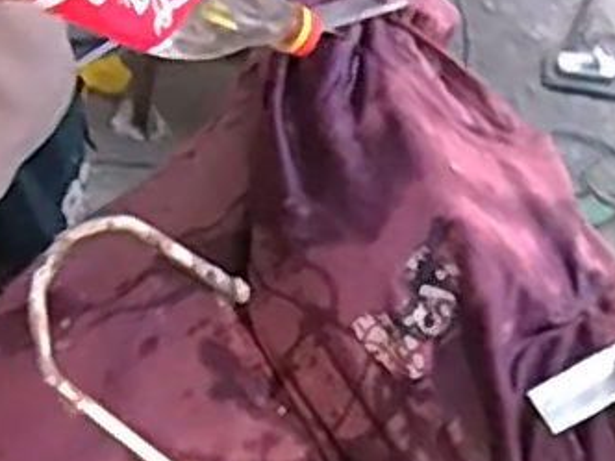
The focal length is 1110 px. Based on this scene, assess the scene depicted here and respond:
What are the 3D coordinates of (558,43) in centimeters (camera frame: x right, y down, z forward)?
(51.4, -38.4, 235.9)

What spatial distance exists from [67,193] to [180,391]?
18.48 inches

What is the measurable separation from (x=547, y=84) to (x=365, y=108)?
1.667 metres

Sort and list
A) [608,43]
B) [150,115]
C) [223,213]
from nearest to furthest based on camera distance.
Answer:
[223,213] → [150,115] → [608,43]

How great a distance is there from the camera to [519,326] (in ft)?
2.123

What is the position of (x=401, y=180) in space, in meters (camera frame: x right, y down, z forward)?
(0.056, -0.030, 0.677)

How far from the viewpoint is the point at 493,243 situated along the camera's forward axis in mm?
659

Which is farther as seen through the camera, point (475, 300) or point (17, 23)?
point (17, 23)

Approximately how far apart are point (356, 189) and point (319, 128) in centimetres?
5.4

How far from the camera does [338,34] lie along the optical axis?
0.756 meters

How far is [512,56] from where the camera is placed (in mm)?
2358

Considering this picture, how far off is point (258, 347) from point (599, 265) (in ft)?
0.727

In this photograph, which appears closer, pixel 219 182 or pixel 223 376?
pixel 223 376

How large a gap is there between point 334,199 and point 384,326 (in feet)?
0.288

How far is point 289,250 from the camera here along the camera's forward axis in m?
0.702

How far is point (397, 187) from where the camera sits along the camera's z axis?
67.5 centimetres

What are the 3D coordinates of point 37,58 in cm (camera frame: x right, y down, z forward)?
(-23.2, -14.9, 94.4)

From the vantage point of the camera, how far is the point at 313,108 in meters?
0.732

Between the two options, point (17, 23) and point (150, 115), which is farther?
point (150, 115)

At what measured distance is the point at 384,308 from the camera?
2.193 ft

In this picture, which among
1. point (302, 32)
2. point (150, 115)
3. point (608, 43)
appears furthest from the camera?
point (608, 43)

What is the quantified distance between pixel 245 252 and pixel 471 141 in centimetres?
16.9

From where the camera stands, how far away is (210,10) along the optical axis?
2.259 feet
